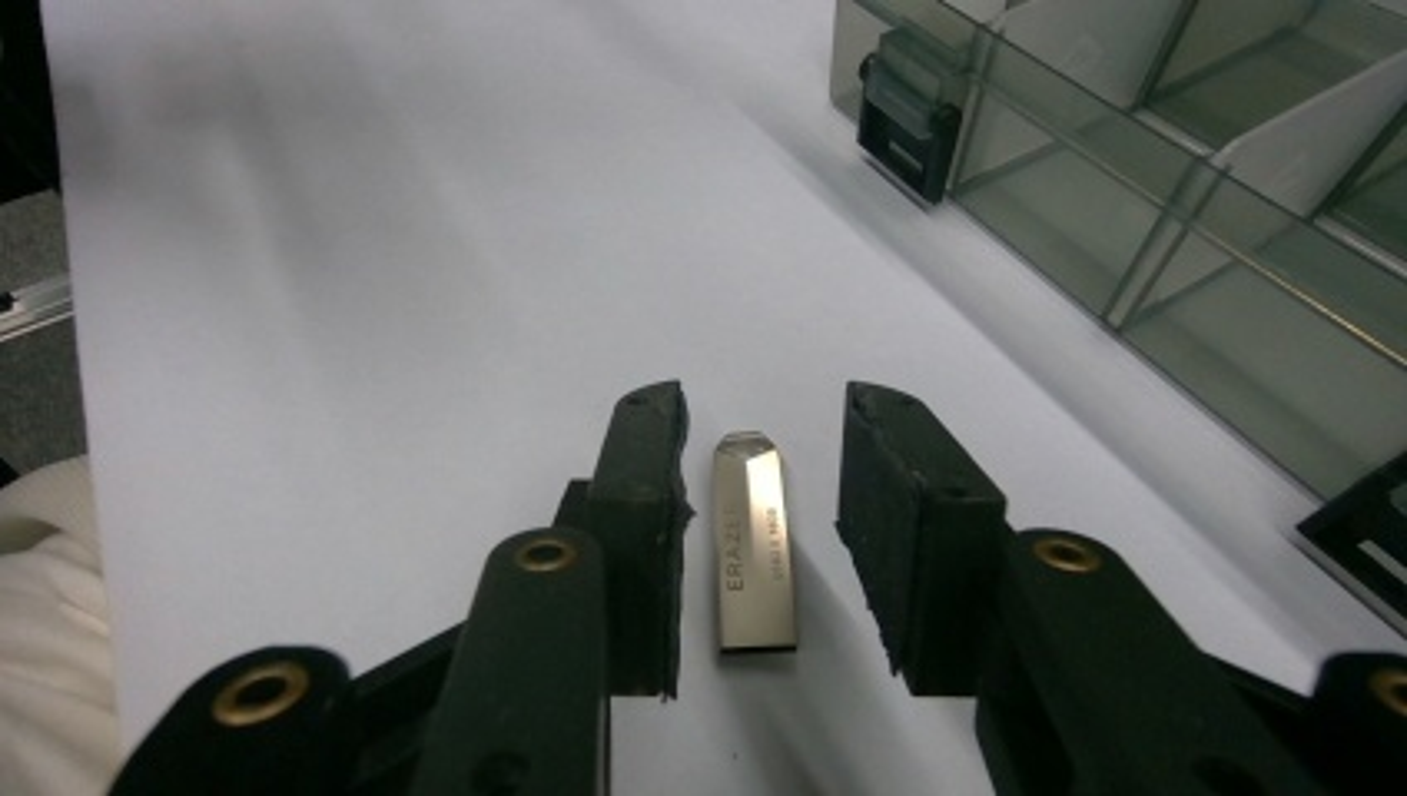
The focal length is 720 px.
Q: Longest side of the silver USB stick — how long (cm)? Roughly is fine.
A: About 4 cm.
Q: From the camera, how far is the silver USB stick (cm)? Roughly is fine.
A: I'd say 12 cm.
